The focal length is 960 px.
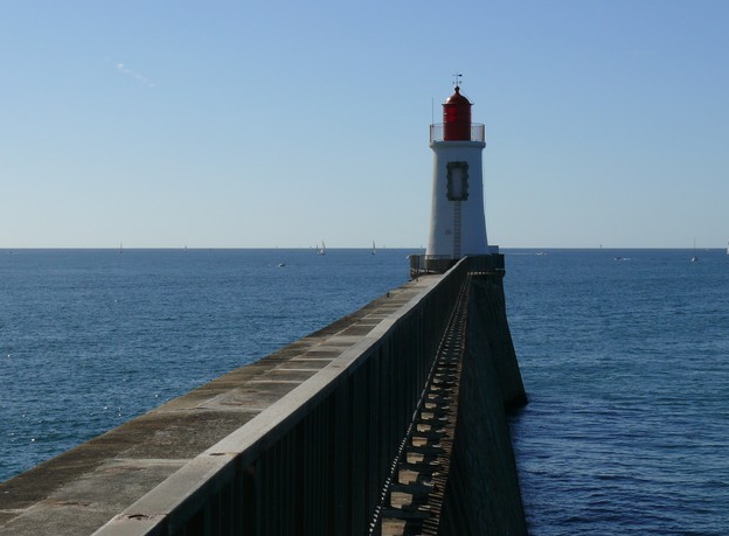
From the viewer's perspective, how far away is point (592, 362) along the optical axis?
55.6m

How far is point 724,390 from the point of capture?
4435 cm

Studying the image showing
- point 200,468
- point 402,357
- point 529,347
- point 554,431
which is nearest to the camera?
point 200,468

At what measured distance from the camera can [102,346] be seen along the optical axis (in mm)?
62390

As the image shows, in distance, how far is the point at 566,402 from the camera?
4214cm

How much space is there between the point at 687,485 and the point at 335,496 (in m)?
24.2

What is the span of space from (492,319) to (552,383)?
27.1ft

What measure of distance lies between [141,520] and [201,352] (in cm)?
5713

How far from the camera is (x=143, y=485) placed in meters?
5.09

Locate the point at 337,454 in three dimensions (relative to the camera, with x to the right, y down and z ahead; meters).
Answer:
(-0.18, 1.24, 6.37)

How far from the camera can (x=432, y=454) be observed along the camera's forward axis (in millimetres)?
10653

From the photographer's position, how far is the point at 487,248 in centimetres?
4821

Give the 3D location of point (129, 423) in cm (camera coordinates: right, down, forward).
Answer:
(-177, 117, 725)

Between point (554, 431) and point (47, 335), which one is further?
point (47, 335)

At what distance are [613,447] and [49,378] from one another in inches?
1119

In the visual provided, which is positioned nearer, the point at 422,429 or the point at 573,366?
the point at 422,429

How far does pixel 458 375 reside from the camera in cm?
1546

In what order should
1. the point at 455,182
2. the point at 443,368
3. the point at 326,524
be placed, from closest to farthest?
the point at 326,524
the point at 443,368
the point at 455,182

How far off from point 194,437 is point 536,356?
5389 centimetres

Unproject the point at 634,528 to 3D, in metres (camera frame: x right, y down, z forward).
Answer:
(6.80, 6.55, 24.22)

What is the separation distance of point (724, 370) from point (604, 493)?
92.3 feet

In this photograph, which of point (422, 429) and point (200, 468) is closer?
point (200, 468)

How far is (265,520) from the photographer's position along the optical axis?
455 centimetres
